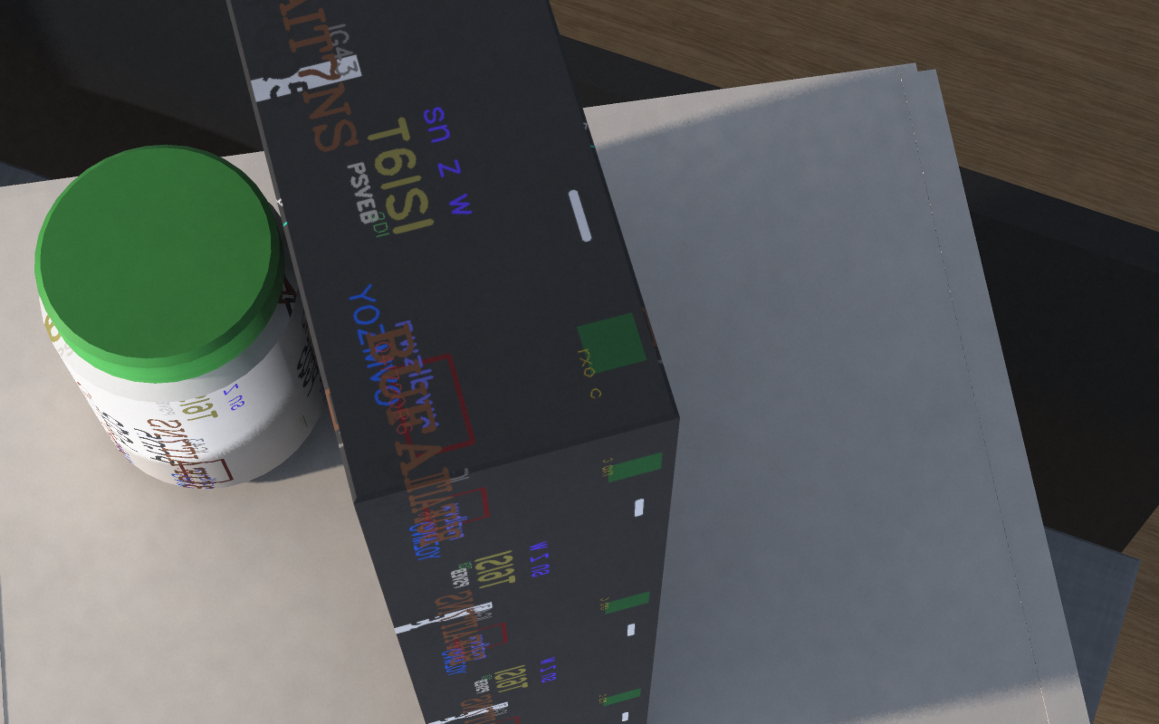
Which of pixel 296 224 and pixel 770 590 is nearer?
pixel 296 224

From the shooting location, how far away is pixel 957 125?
2.228 metres

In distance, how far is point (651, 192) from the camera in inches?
27.77

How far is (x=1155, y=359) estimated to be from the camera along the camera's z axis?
42.46 inches

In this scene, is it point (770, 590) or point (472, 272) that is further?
point (770, 590)

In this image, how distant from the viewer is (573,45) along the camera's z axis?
1043mm

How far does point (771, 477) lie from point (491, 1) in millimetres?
292

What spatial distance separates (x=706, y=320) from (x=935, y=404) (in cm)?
7.5

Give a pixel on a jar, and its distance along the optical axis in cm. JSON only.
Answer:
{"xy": [180, 315], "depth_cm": 58.2}

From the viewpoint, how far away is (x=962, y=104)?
2.236 metres

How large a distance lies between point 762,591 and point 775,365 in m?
0.072

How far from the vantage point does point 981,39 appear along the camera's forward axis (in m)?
2.263

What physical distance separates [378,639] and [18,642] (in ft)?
0.347

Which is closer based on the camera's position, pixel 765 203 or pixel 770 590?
pixel 770 590

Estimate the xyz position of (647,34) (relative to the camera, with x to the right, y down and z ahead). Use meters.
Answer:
(0.070, -0.334, 2.267)

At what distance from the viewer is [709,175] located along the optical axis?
70.7 cm

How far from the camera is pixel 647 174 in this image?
0.708 metres

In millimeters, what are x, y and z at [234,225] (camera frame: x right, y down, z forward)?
(-92, -36, 591)
